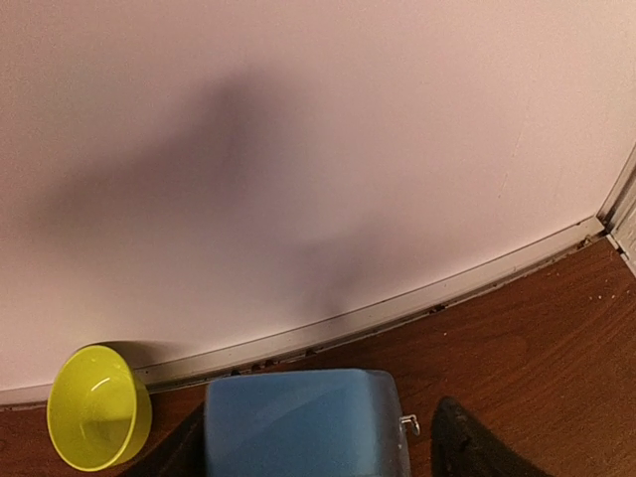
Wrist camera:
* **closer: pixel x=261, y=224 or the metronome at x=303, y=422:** The metronome at x=303, y=422.
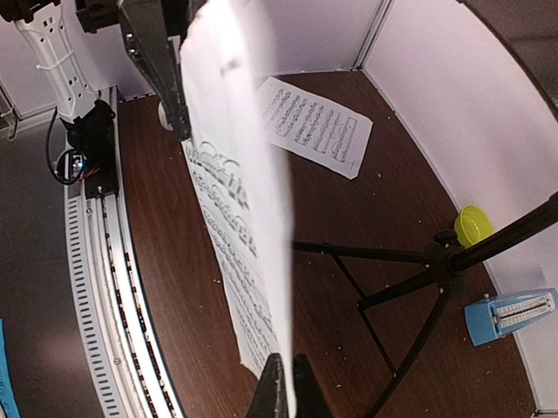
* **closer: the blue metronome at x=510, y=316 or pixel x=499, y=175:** The blue metronome at x=510, y=316.
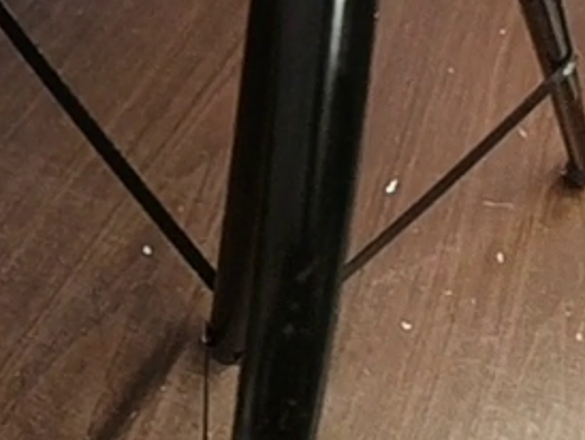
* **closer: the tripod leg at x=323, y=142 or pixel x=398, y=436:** The tripod leg at x=323, y=142.
